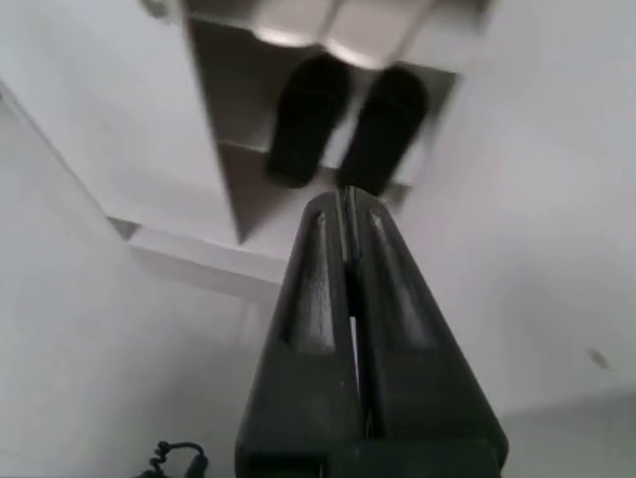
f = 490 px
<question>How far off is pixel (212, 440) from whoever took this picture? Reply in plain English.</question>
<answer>The distance from the camera to pixel (212, 440) comes out to 795 mm.</answer>
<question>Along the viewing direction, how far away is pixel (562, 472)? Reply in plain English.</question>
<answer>From the viewpoint of this photo, pixel (562, 472) is 790 mm away.</answer>
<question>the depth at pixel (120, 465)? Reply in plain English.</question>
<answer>The camera sees pixel (120, 465) at a depth of 784 mm.</answer>
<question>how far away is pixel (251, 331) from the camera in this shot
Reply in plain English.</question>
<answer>The estimated depth of pixel (251, 331) from the camera is 854 mm.</answer>
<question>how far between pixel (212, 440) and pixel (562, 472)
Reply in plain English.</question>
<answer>Pixel (562, 472) lies at a distance from pixel (212, 440) of about 575 mm.</answer>
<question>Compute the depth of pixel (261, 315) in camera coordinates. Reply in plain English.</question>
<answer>The camera is separated from pixel (261, 315) by 861 mm.</answer>
